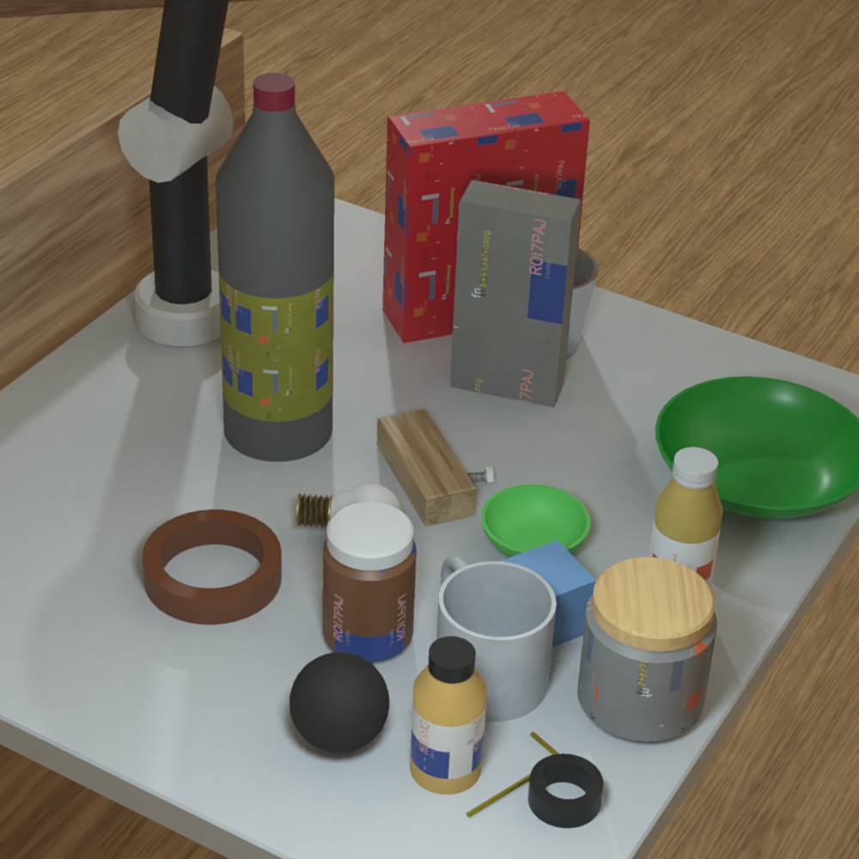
Does the ball seen at (339, 703) sit beyond the 0.8 meters mark from the camera? True or false?
=> true
Distance between the ball seen at (339, 703) and the bottle seen at (448, 719) please
I need it in m.
=> 0.08 meters
Camera-to-spot at pixel (765, 482) range (m)?
=> 1.59 meters
Distance of the bottle seen at (448, 719) from the lens (m)?
=> 1.28 meters
What's the 3D distance the jar seen at (647, 649) to the spot at pixel (515, 50) (m)?
=> 2.57 meters
which is nearer, the spot at pixel (515, 50) or the jar seen at (647, 649)
=> the jar seen at (647, 649)
Say the depth of the spot at pixel (592, 124). I need it in m.
=> 3.51 meters
Compare the spot at pixel (407, 486) with the spot at pixel (598, 167): which one is closer to the camera?
=> the spot at pixel (407, 486)
